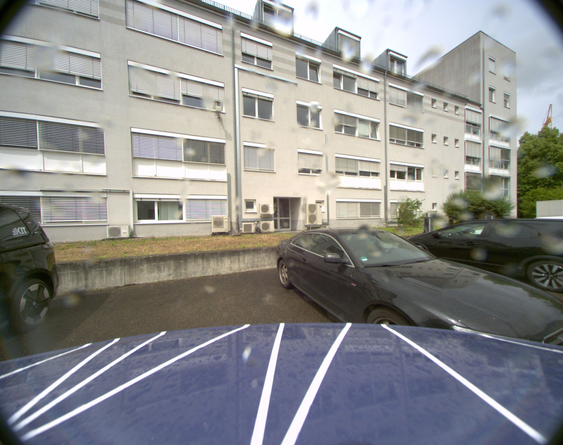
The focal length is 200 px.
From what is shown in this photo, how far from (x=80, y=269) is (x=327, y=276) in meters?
5.41

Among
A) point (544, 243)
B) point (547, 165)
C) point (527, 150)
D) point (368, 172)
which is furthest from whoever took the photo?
point (527, 150)

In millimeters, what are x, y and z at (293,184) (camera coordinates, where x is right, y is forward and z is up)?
(693, 12280, 2486)

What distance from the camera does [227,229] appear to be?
407 inches

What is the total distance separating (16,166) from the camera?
7.85 m

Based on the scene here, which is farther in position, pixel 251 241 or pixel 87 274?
pixel 251 241

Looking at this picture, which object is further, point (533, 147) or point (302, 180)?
point (533, 147)

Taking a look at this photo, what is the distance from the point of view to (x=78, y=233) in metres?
8.46

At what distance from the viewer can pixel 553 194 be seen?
17531 mm

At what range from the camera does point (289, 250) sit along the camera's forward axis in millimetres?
4246

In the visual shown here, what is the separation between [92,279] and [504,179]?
34.8 meters

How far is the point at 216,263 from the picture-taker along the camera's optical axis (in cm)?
543

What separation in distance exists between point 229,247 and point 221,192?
4593 millimetres

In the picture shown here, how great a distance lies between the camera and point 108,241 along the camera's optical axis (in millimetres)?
8586

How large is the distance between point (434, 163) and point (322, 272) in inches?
806

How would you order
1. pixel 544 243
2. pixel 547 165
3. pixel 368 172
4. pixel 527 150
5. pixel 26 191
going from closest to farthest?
pixel 544 243, pixel 26 191, pixel 368 172, pixel 547 165, pixel 527 150

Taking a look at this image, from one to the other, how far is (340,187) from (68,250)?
47.7 feet

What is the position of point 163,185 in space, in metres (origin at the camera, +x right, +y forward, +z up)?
(-5.83, 9.65, 1.90)

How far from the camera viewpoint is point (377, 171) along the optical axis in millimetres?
15044

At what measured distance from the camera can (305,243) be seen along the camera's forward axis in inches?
154

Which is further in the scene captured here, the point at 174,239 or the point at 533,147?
the point at 533,147

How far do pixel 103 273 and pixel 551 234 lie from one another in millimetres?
9545

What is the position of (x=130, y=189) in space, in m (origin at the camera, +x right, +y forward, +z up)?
(-7.02, 9.12, 1.64)
